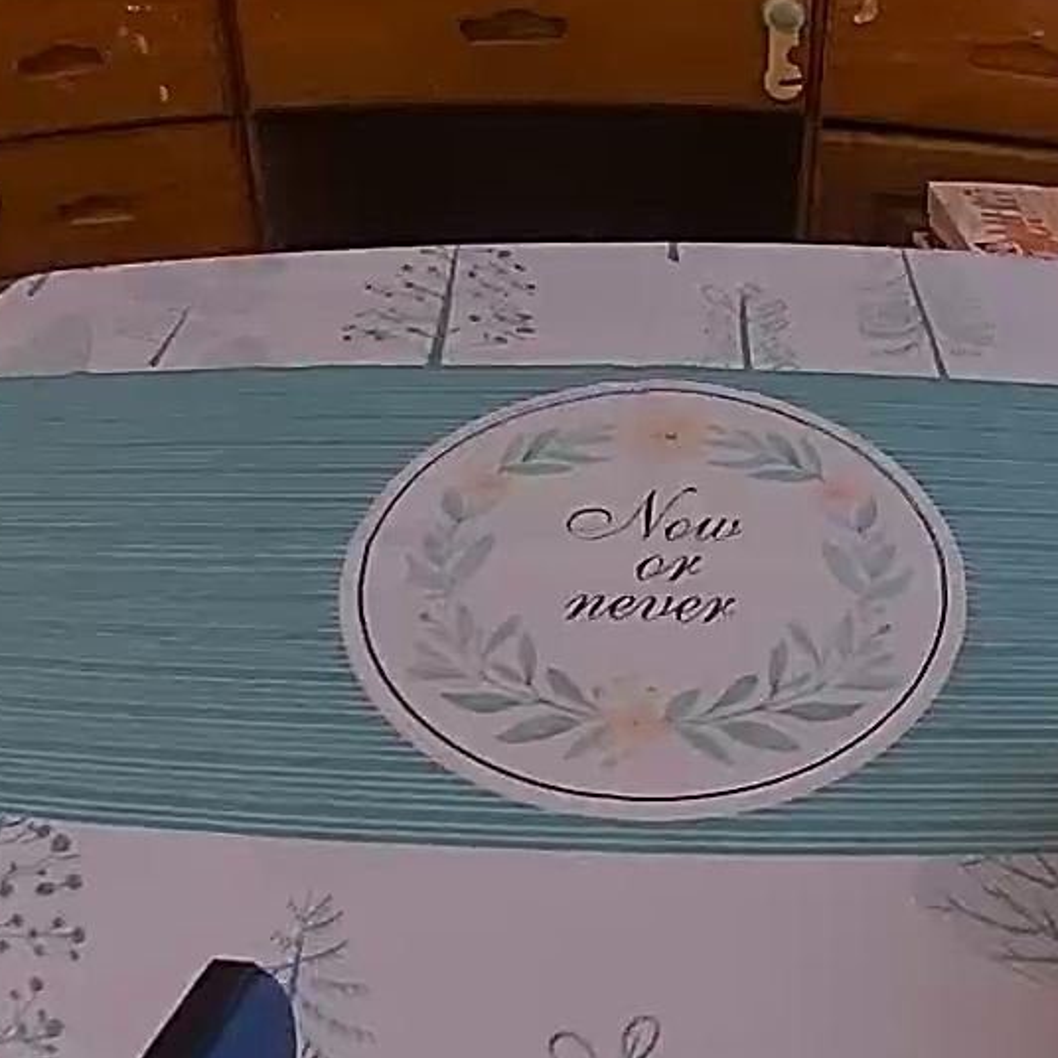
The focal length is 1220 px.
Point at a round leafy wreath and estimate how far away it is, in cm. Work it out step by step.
Location: (656, 597)
Edge pixels: (342, 598), (964, 598)
Apparent span = 964 − 342 = 622 px
Actual span ≈ 19.9 cm
Distance from the camera = focal length × actual span / apparent span = 1220 × 19.9 / 622 = 39.0 cm
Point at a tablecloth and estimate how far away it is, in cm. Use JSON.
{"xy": [139, 656], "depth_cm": 35.6}
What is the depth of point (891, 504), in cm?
41.6
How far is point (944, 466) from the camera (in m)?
0.431
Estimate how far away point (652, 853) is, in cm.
31.3
